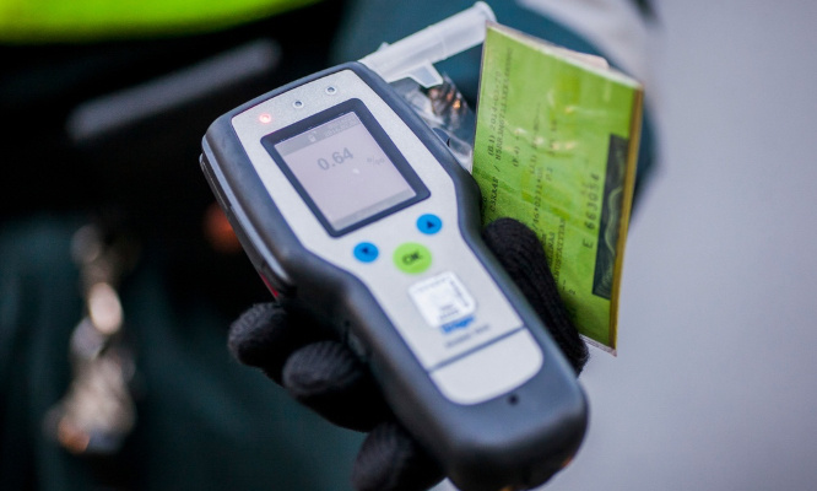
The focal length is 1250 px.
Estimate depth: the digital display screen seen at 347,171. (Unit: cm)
50.0
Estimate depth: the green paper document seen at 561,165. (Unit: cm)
46.2
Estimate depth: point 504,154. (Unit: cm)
48.1
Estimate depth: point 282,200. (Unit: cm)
48.3
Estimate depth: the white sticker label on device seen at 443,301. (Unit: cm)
45.6
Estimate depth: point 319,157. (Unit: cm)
50.1
